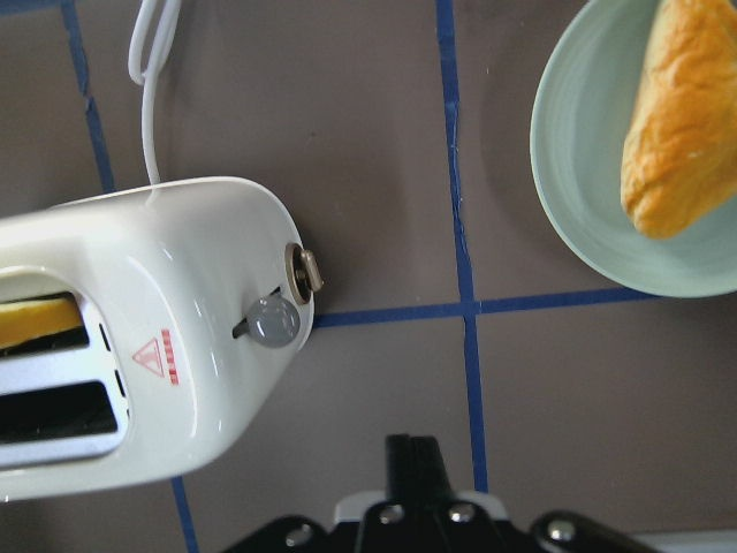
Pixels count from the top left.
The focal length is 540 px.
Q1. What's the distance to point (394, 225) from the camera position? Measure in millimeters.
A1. Along the camera's viewing axis, point (394, 225) is 368mm out.

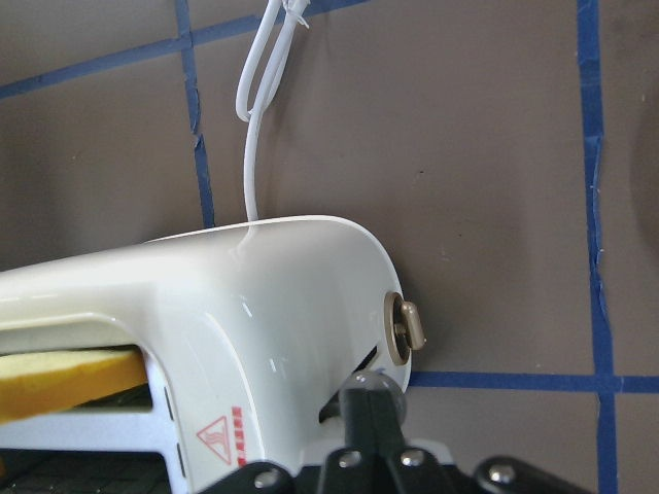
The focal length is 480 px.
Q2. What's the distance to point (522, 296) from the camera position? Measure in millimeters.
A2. Along the camera's viewing axis, point (522, 296) is 277mm out.

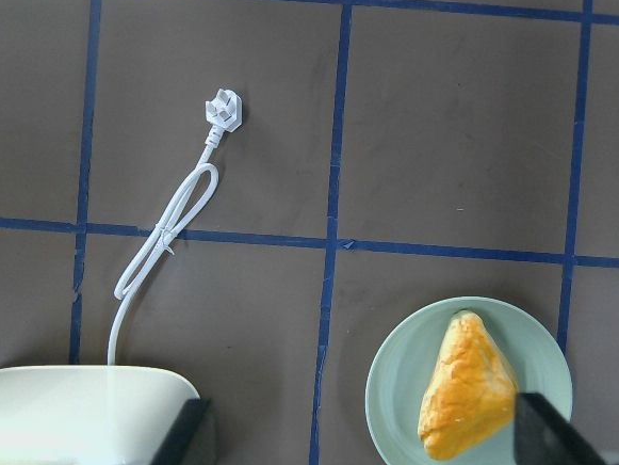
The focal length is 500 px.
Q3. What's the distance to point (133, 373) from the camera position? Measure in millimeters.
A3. Along the camera's viewing axis, point (133, 373) is 472mm out.

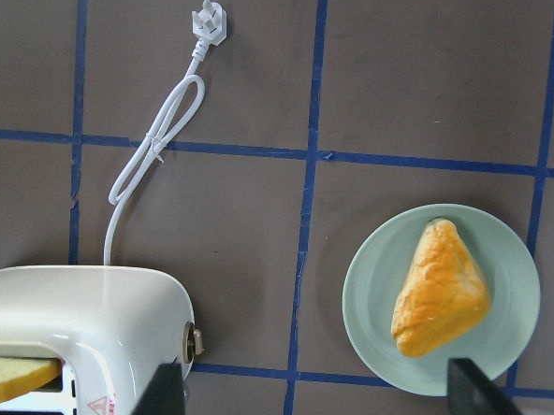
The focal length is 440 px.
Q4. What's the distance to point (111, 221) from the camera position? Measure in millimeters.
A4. Along the camera's viewing axis, point (111, 221) is 455mm out.

